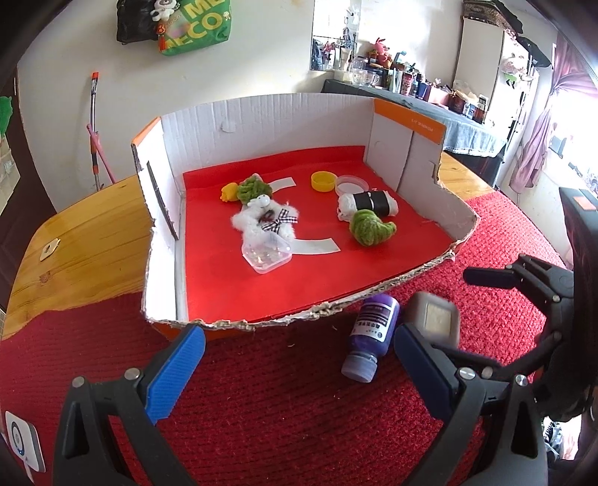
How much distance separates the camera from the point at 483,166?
3.735 feet

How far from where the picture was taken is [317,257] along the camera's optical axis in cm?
19.4

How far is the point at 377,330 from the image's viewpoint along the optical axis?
13.0 centimetres

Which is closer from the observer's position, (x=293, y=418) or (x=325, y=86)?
(x=293, y=418)

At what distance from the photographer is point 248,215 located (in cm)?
21.1

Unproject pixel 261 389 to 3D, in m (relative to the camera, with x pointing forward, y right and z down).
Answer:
(0.128, -0.025, 0.083)

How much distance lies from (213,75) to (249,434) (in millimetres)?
1314

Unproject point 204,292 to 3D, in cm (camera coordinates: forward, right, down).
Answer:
(16.6, -7.4, 2.6)

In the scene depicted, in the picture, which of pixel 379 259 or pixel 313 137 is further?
pixel 313 137

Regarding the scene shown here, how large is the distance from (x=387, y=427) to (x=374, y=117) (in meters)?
0.345

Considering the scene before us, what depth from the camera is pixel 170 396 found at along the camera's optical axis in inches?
2.59

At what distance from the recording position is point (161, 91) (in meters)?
0.760

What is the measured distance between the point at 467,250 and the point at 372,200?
0.130 metres

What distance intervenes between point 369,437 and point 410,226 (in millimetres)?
201

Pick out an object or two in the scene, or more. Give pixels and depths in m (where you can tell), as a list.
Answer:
- cluttered shelf (411,86): 0.949 m
- cut-down cardboard box (422,221): 0.228 m
- wooden table (82,258)
- white plush toy (261,221): 0.209 m
- red mat (280,392): 0.127 m
- clear plastic case (265,256)

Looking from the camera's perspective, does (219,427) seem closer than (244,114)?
Yes

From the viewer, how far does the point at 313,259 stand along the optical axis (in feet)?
0.633

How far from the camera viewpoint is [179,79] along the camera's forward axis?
2.493ft
